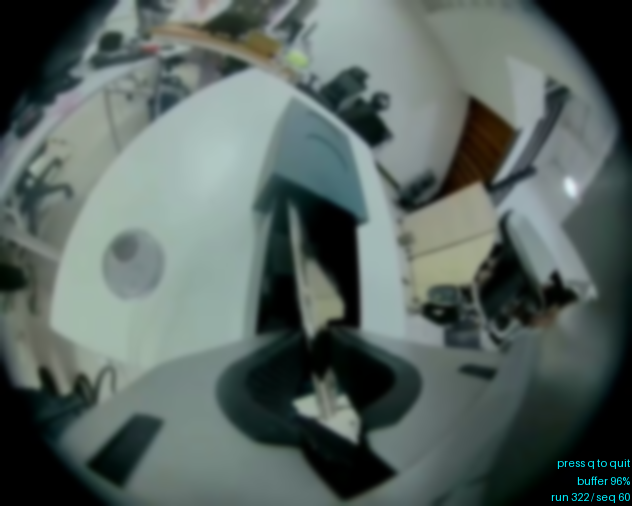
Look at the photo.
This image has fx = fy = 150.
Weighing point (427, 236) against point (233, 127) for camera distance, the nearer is point (233, 127).
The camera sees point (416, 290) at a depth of 112.9 inches.
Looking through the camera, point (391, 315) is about 12.9 inches away.
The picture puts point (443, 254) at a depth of 100.8 inches.
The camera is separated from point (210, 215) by 5.2 inches.
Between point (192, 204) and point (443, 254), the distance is 144.7 inches.
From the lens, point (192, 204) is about 4.8 inches away.
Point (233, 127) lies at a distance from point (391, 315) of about 19.3 inches.
